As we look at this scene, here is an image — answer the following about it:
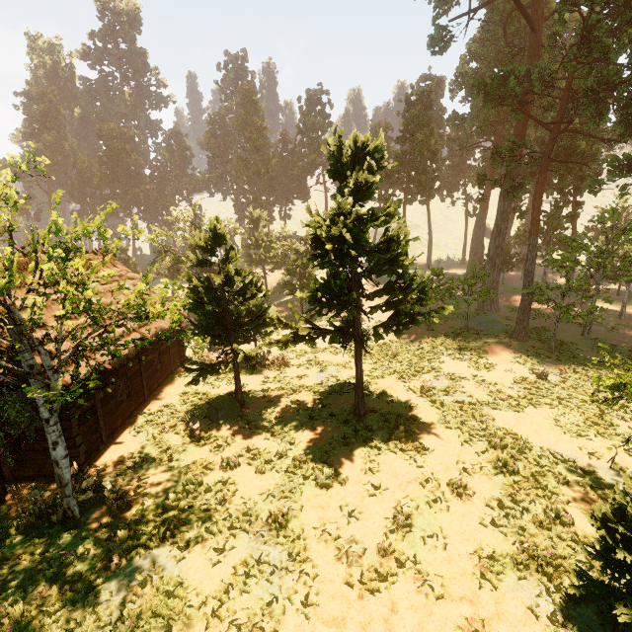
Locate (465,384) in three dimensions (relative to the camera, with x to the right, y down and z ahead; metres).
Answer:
(7.86, 3.60, 16.59)

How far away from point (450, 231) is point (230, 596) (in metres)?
80.3

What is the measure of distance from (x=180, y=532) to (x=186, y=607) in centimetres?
220

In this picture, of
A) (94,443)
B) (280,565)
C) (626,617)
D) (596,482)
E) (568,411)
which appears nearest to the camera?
(626,617)

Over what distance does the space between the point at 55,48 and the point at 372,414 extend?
362ft

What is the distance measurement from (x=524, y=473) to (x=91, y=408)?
52.9 ft

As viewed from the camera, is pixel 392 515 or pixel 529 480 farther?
pixel 529 480

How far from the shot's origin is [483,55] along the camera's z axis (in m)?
37.0

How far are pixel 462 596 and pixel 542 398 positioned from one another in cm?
1128

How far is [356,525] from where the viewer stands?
9.16m

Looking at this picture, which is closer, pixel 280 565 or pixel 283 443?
pixel 280 565

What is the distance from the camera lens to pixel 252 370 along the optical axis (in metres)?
13.1

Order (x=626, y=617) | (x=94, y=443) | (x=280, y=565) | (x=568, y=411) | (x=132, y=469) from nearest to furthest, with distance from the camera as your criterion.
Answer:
(x=626, y=617)
(x=280, y=565)
(x=132, y=469)
(x=94, y=443)
(x=568, y=411)

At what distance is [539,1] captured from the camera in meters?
24.9

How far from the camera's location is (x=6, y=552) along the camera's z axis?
8.73m

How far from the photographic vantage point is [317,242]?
10.8 m

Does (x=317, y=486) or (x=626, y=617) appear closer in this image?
(x=626, y=617)

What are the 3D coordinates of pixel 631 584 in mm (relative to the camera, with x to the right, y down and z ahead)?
(6127, 5207, 6137)

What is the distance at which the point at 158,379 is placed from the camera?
62.2 feet

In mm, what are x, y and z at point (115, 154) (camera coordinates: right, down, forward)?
(-36686, -29475, 57688)

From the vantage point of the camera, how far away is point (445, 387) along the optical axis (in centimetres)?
1619

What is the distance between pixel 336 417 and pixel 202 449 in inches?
224

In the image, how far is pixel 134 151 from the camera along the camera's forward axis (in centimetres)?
6450
